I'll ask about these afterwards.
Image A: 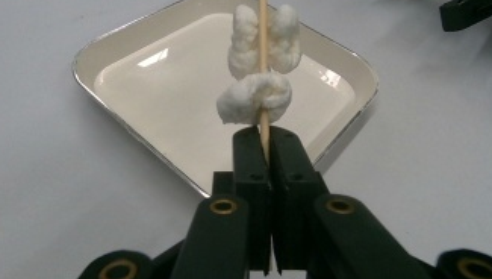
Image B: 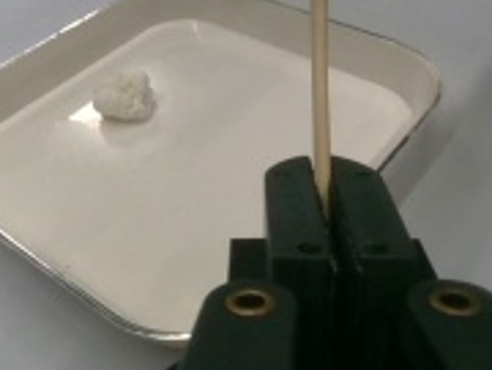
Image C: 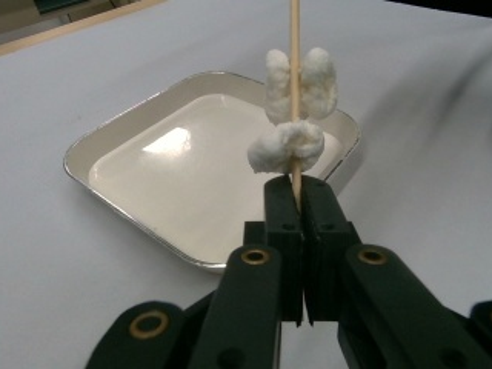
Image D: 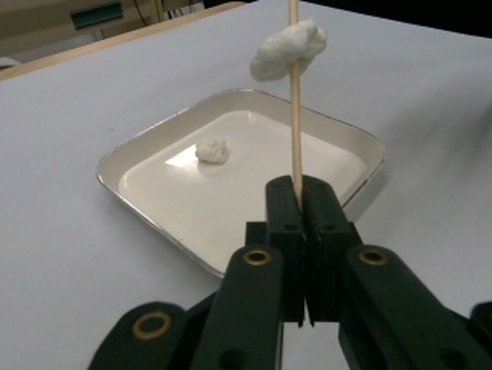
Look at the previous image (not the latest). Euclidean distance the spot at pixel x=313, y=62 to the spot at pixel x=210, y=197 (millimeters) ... 121
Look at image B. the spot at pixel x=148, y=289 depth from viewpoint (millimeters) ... 176
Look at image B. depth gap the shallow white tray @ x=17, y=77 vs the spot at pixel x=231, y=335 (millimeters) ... 172
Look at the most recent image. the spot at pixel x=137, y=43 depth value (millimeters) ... 437
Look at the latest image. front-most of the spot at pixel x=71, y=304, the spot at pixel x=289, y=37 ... spot at pixel x=289, y=37
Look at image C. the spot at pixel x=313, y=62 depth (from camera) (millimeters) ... 98
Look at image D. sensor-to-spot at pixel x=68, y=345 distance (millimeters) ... 152
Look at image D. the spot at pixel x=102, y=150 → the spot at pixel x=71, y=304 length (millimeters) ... 131
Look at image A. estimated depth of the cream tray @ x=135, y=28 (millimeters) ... 215
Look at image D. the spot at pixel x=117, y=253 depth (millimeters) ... 189
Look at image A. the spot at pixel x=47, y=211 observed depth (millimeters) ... 148
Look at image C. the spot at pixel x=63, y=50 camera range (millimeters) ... 373
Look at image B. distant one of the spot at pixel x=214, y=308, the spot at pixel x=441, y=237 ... spot at pixel x=441, y=237
